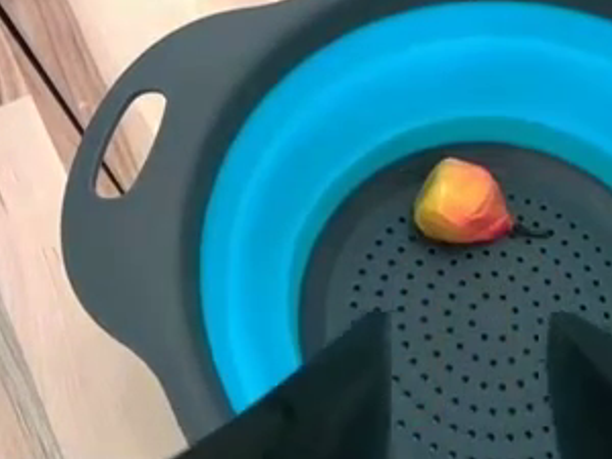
camera to point column 521, row 129 distance pls
In millimeters, please. A rough figure will do. Reply in plain English.
=> Somewhere near 243 mm.
Straight-line distance, point column 276, row 139 to point column 351, row 196? In millimeters, please. A rough figure will do. Reply in plain English.
=> 48 mm
Can you measure point column 15, row 84 to point column 147, row 313? In millimeters, please. A rough figure will do. Reply in plain English.
=> About 242 mm.
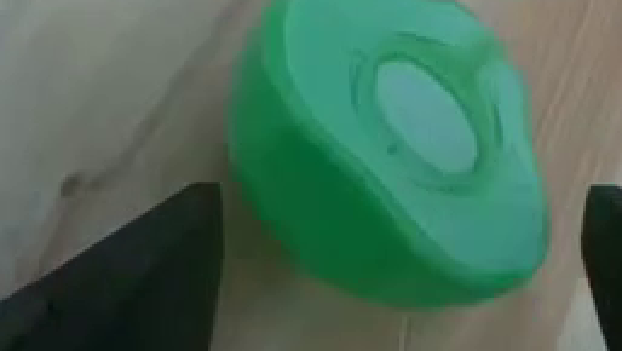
camera to point column 359, row 194 distance pls
In millimeters, please. A rough figure will do. Reply in plain English.
=> Somewhere near 90 mm.
Straight-line distance, point column 359, row 194 to point column 342, row 30? In millimeters, please. A rough figure will do. Reply in plain English.
=> 22 mm
Can you measure point column 165, row 66 to point column 306, row 177? In millimeters, please. A rough figure will do. Reply in plain English.
=> About 35 mm.
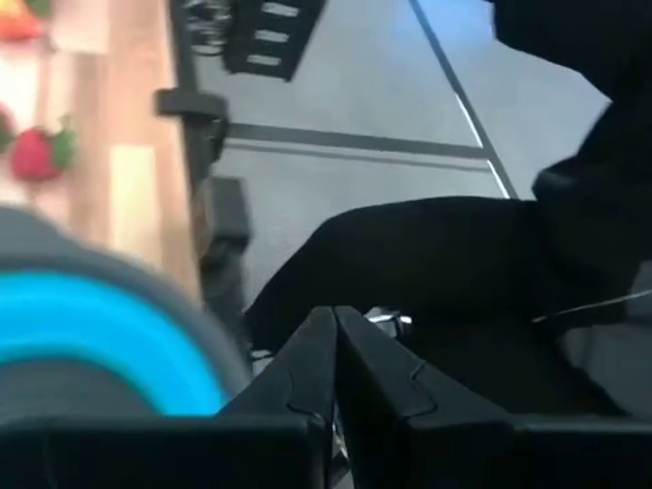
camera to point column 11, row 364 distance pls
In millimeters, please. A rough figure will do. Reply in plain English.
=> Somewhere near 216 mm.
Straight-line distance, point column 477, row 296 to point column 162, row 390? In millimeters, please. A rough figure will do. Reply in plain English.
=> 483 mm
Can you measure point column 110, row 280 to point column 118, row 309? In millimeters, please. A rough figure will do. Reply in plain English.
=> About 15 mm.
